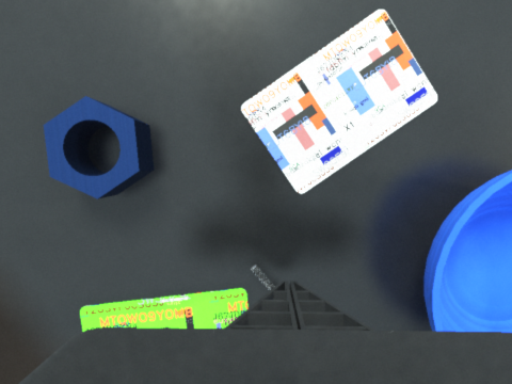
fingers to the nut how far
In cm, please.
11.8
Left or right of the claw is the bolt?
left
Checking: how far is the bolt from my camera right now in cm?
16.3
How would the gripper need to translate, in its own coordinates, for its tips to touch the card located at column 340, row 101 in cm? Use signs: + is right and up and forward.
2.7, 8.9, 1.5
